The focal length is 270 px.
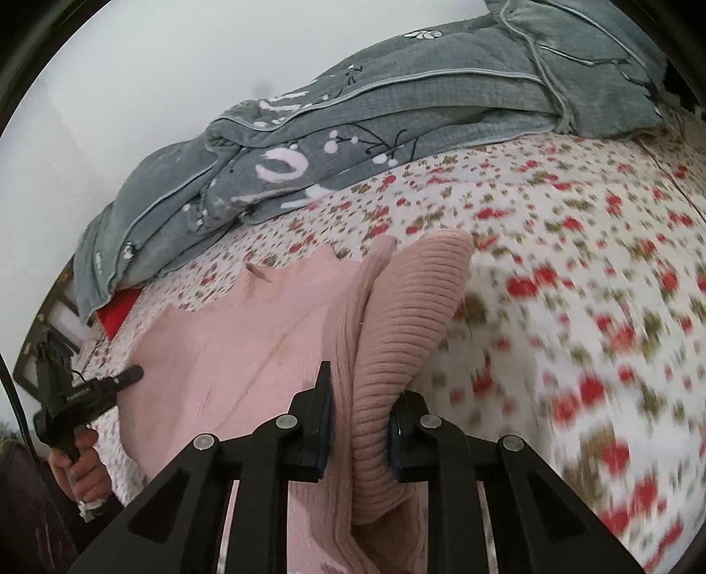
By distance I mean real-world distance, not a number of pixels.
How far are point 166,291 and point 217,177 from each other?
333mm

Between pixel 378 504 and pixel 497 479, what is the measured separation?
0.151 feet

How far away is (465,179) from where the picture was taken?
29.3 centimetres

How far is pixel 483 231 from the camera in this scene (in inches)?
8.72

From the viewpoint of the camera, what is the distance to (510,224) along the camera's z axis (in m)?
0.21

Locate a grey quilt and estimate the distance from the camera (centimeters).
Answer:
(396,115), 32.8 centimeters

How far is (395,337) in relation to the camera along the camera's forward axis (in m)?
0.10

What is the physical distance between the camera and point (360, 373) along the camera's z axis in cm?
9.7

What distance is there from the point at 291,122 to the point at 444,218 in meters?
0.33

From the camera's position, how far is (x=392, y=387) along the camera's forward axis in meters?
0.09

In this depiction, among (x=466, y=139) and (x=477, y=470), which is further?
(x=466, y=139)

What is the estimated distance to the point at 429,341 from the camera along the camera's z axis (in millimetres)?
102

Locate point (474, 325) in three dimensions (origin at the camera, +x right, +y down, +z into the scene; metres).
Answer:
(0.074, 0.016, 0.164)

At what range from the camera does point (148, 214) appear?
481 mm

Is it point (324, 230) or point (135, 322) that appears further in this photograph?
point (135, 322)

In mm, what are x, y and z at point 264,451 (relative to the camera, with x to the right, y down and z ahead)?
(-26, 41, 63)

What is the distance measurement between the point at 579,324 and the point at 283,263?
1.110ft

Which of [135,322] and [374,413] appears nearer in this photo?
[374,413]
